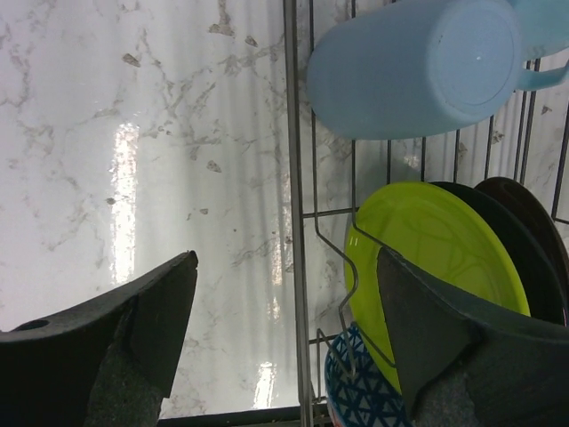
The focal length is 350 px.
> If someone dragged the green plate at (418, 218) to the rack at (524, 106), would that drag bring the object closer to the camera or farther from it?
farther
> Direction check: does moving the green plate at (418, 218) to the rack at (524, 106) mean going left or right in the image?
right
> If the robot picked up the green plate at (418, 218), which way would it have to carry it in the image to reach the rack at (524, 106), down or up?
up
